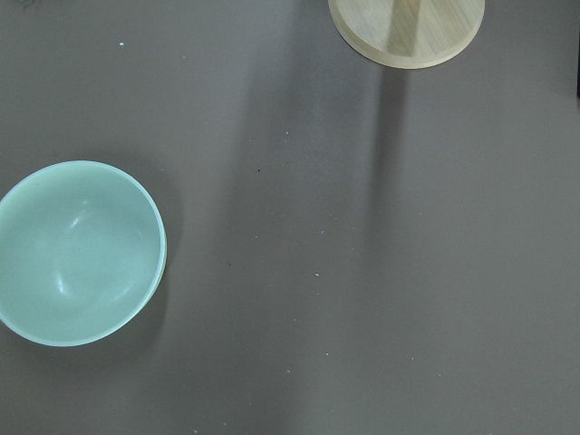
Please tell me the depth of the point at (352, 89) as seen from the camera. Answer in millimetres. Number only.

393

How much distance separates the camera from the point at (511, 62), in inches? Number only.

15.7

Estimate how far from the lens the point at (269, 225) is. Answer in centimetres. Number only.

36.7

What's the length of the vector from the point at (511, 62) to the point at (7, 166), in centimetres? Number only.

47.8

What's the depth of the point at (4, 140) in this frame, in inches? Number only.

15.0

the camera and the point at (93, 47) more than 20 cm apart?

yes

